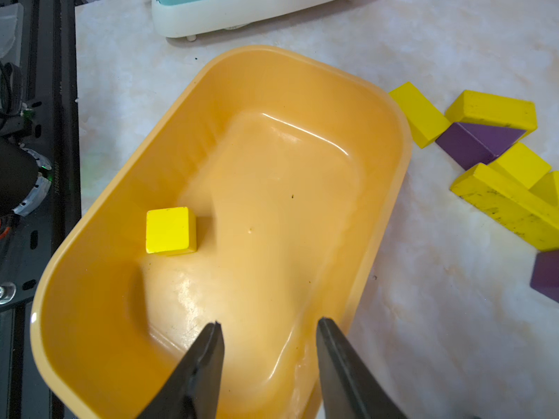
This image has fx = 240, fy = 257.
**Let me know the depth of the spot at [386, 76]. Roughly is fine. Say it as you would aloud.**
Twenty-six centimetres.

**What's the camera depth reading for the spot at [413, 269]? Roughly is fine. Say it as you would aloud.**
Twenty centimetres.

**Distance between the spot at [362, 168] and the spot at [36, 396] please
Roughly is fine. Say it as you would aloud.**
Thirty centimetres.

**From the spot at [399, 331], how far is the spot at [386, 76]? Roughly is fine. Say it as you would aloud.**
Twenty-four centimetres.

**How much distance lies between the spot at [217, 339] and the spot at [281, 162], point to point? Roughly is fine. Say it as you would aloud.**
Sixteen centimetres.

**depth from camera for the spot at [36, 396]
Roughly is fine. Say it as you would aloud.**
Sixteen centimetres.

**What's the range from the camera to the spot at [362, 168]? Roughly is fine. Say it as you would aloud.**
Twenty-one centimetres.

